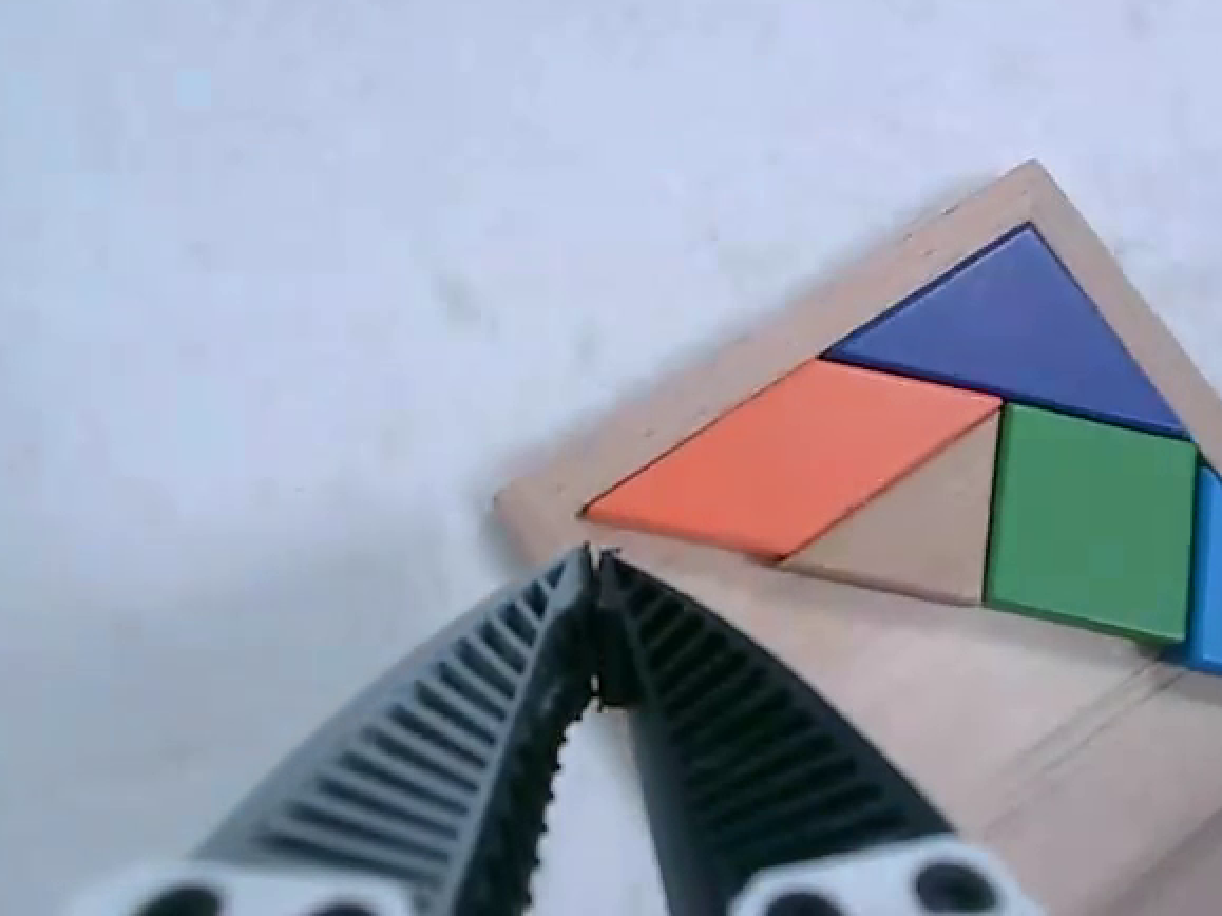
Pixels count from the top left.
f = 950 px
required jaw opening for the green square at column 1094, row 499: 3.4 cm
